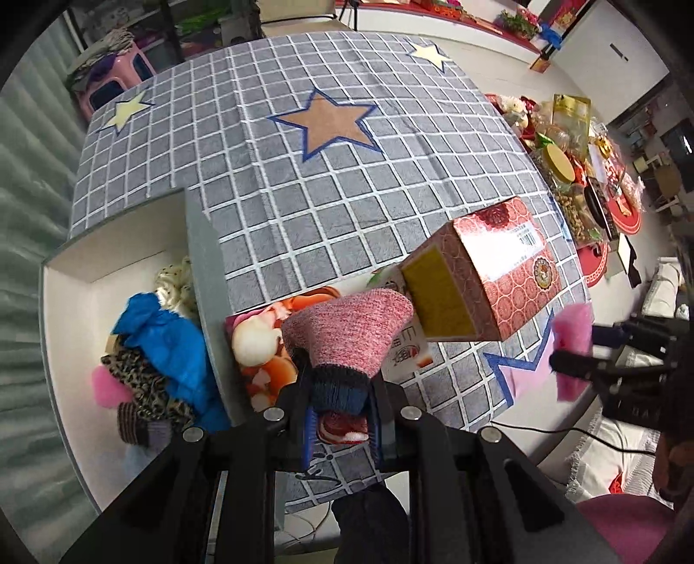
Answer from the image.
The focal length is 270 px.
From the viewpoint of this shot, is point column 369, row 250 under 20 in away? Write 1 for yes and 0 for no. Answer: 1
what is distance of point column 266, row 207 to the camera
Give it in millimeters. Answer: 276
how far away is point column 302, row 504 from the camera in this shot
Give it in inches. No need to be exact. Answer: 9
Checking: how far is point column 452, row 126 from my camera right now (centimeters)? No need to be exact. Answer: 34
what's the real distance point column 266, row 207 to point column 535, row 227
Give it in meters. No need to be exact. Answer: 0.26
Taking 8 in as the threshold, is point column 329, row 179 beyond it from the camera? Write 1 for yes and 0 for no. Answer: 1
